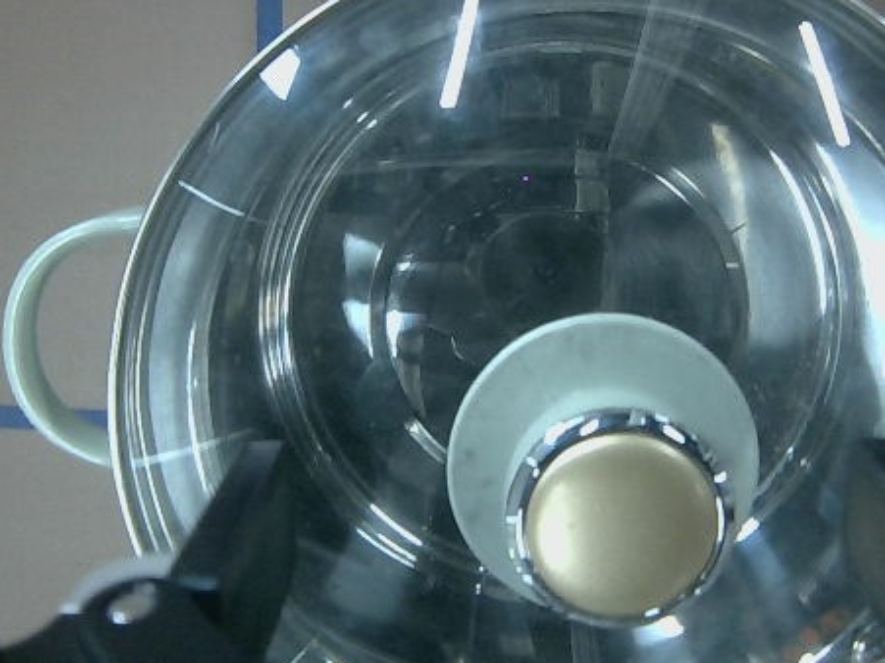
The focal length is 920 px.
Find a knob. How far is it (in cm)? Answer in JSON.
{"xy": [619, 512], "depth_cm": 17.7}
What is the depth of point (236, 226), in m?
0.25
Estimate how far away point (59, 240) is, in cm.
24.1
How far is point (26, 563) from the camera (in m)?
0.39
